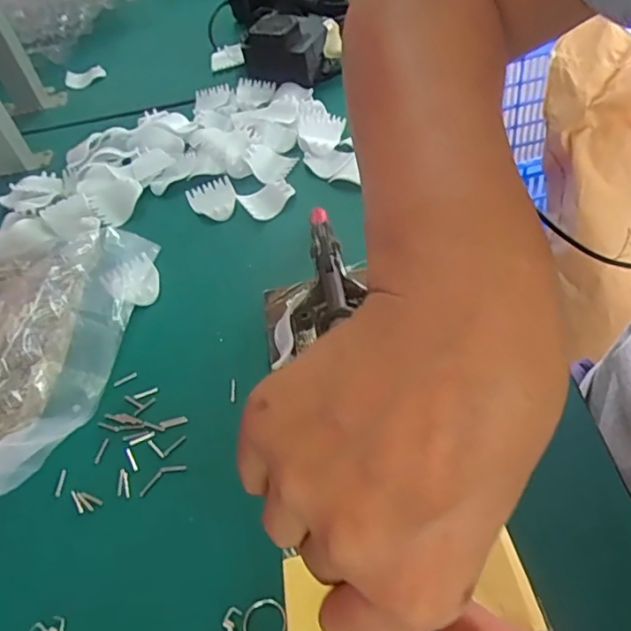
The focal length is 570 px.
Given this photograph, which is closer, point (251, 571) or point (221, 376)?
point (251, 571)

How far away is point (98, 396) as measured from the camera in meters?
0.367

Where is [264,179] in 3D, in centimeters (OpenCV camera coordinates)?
(-4.4, -11.8, 49.4)

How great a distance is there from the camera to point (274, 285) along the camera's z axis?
40.8cm

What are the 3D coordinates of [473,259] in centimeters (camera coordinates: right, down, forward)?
(4.4, -1.6, 15.9)

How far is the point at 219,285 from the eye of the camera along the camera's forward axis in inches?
16.73

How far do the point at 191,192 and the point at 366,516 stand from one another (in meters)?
0.403

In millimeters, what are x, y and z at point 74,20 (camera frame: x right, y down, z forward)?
(-335, -410, 789)

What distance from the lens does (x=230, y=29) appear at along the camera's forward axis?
0.753 m

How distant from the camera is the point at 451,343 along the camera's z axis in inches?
5.92

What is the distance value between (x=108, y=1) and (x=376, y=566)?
0.877 meters

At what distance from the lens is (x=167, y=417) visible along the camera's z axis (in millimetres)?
351

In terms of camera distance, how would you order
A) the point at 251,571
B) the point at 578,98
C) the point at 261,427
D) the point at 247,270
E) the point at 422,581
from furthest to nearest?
the point at 578,98
the point at 247,270
the point at 251,571
the point at 261,427
the point at 422,581

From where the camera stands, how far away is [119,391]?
36.8 cm

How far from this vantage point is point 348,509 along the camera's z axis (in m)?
0.142

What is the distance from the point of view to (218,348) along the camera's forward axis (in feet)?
1.250

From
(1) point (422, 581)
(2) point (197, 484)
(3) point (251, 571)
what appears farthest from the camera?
(2) point (197, 484)

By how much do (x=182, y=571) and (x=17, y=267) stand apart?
0.287 metres

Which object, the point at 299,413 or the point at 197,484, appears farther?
the point at 197,484

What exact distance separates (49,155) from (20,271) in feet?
0.647

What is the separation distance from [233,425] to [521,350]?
22.0 cm

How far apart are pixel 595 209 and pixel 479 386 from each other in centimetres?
86.0

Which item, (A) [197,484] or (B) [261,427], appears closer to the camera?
(B) [261,427]
